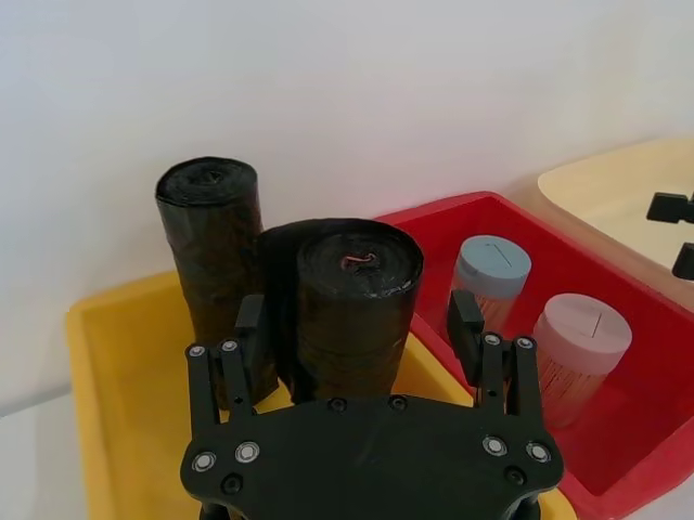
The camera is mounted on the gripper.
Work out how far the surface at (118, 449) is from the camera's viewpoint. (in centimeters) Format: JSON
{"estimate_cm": 23.9}
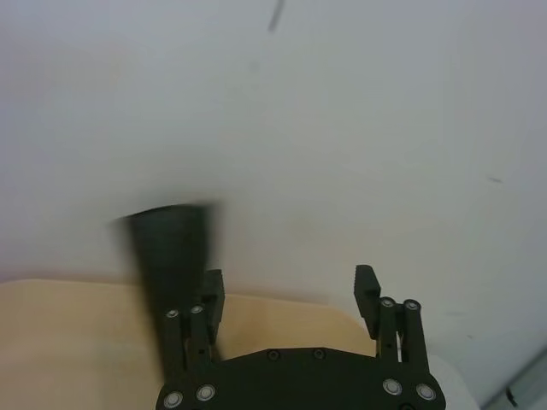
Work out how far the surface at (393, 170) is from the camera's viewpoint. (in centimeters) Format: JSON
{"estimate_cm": 25.2}
